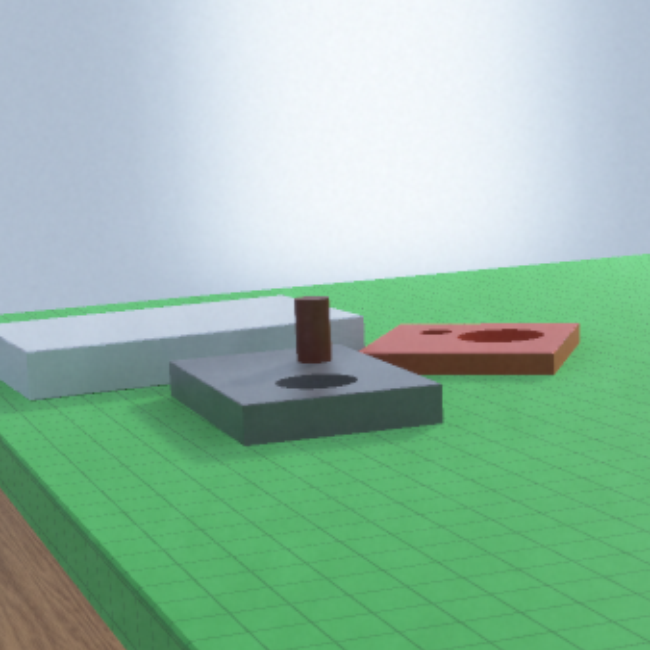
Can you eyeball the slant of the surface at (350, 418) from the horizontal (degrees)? 90
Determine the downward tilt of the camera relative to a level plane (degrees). 8
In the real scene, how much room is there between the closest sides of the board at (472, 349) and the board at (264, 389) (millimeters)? 11
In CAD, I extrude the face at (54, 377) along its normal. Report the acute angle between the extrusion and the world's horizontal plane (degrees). 0
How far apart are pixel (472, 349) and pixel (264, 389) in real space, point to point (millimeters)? 175
